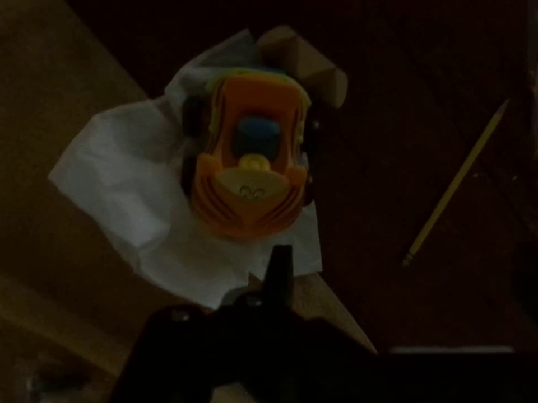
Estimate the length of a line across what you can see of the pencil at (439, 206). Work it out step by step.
Physical size ≈ 17.1 cm
Opposite edges: (402, 266), (508, 99)
Size in pixels = √((508 − 402)² + (266 − 99)²) = 198 px
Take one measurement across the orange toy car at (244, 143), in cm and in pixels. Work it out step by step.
Physical size ≈ 11.1 cm
Opposite edges: (242, 238), (247, 69)
Size in pixels = √((247 − 242)² + (238 − 69)²) = 169 px
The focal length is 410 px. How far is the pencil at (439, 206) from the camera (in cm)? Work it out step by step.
Distance = focal length × physical size / size in pixels = 410 × 17.1 / 198 = 35.4 cm
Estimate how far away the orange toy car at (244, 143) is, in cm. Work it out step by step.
Distance = focal length × physical size / size in pixels = 410 × 11.1 / 169 = 26.9 cm
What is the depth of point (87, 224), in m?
0.307
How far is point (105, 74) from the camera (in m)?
0.284
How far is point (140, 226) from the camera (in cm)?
28.2
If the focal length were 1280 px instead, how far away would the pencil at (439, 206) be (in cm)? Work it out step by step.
Distance = focal length × physical size / size in pixels = 1280 × 17.1 / 198 = 110.5 cm
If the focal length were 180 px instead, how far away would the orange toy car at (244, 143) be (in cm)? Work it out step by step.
Distance = focal length × physical size / size in pixels = 180 × 11.1 / 169 = 11.8 cm
